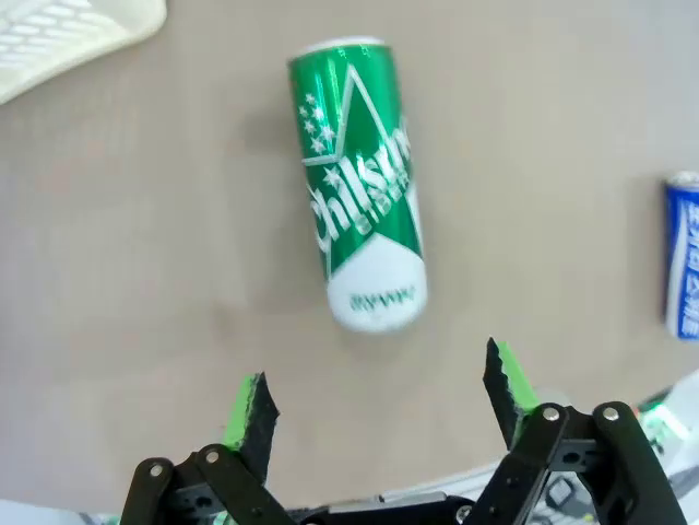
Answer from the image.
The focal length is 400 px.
<question>the can at 343,79, width
Tell me briefly.</question>
<answer>Edge to edge, the can at 343,79 spans 4.7 centimetres.</answer>
<question>Report the depth value at the can at 343,79. Tell me briefly.</question>
<answer>The can at 343,79 sits 15.2 centimetres from the camera.</answer>
